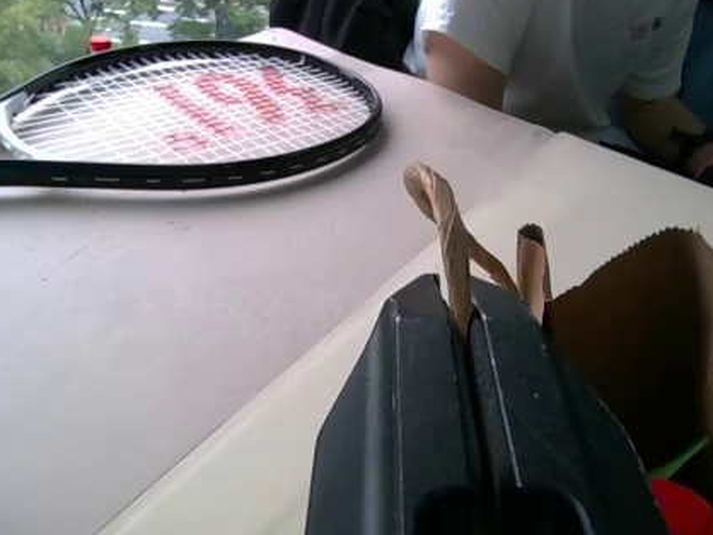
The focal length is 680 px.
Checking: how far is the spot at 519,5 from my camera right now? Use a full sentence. The picture puts the spot at 519,5 at a depth of 0.748 metres.
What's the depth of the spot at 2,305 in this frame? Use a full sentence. The spot at 2,305 lies at roughly 0.370 metres from the camera.
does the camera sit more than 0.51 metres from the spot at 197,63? yes
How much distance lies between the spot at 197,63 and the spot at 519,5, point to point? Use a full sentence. The spot at 197,63 and the spot at 519,5 sit about 0.368 metres from each other.
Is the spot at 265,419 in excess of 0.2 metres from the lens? yes
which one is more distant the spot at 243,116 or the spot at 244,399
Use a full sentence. For the spot at 243,116 versus the spot at 244,399, the deeper object is the spot at 243,116.
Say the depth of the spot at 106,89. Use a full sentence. The picture puts the spot at 106,89 at a depth of 0.558 metres.
